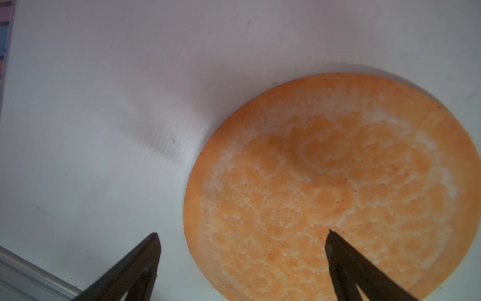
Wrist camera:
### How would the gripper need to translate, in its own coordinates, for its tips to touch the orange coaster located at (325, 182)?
Right 0.061 metres, then up 0.013 metres, then forward 0.035 metres.

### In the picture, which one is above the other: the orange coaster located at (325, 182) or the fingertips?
The orange coaster located at (325, 182).

